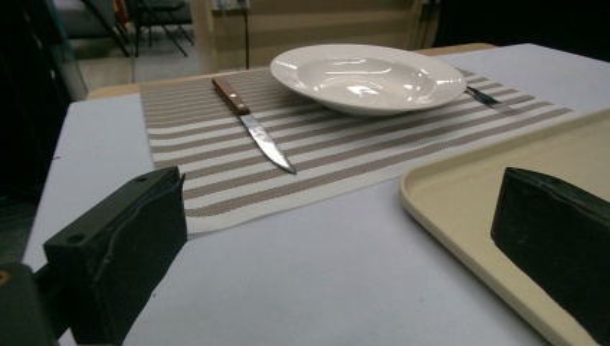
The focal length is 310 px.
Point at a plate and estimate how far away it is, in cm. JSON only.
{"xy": [364, 80], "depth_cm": 39.9}
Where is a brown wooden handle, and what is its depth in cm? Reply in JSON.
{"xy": [225, 90], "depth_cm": 35.1}
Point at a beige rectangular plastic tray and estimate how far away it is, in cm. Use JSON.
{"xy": [449, 189], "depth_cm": 23.1}
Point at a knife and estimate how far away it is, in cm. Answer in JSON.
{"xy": [261, 137], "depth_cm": 28.3}
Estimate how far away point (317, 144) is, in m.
0.280
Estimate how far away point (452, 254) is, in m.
0.183
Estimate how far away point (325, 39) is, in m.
1.640
